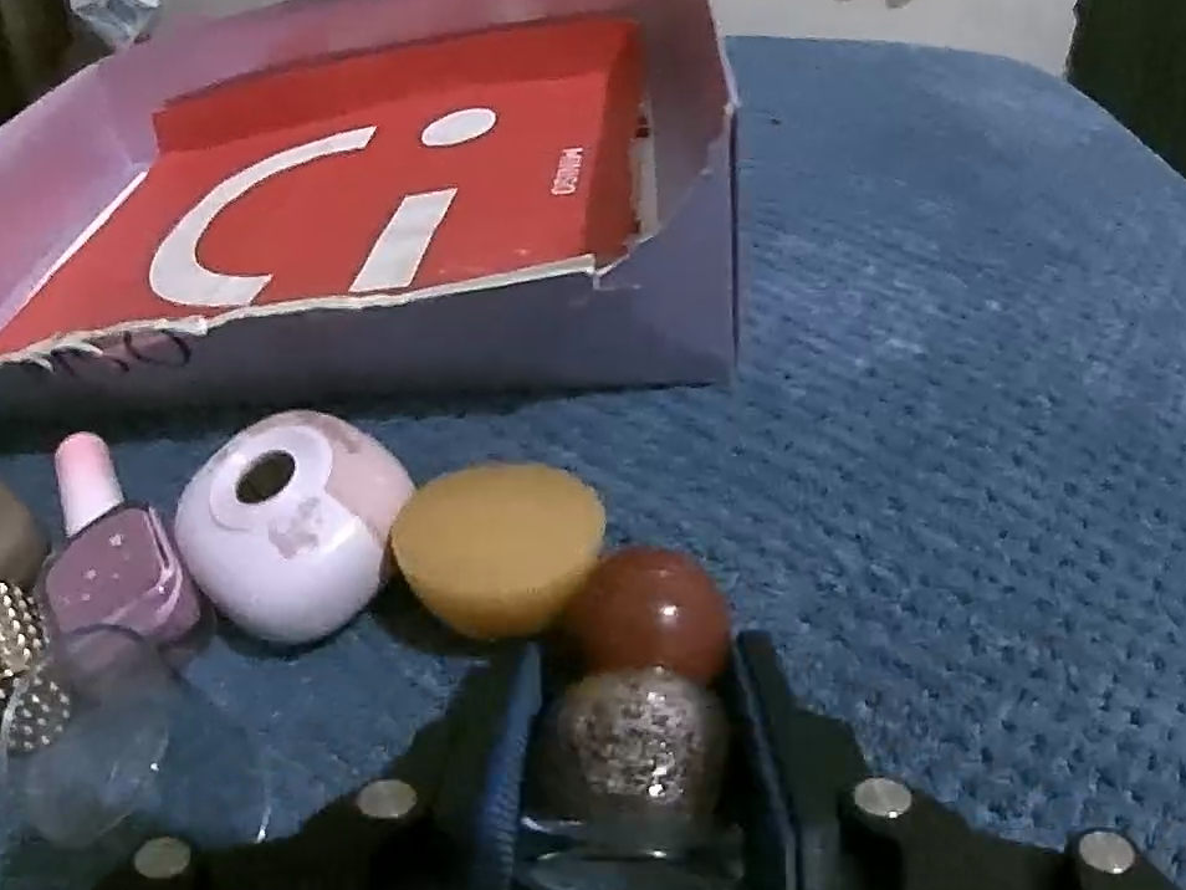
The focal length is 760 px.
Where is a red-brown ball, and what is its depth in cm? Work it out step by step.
Position in the image: (653, 615)
Opposite edges: (567, 604), (731, 621)
Apparent size = sqrt((731 - 567)**2 + (621 - 604)**2) = 165 px
Real size ~ 2.6 cm
Distance = focal length * real size / apparent size = 760 * 2.6 / 165 = 12.0 cm
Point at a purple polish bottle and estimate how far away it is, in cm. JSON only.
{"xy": [111, 572], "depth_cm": 12.8}
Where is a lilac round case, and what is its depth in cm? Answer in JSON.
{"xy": [290, 528], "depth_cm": 12.7}
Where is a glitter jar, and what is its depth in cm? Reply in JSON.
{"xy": [633, 750], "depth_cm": 9.6}
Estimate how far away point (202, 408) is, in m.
0.182
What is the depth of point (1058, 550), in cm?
13.8
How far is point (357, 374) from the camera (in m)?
0.170
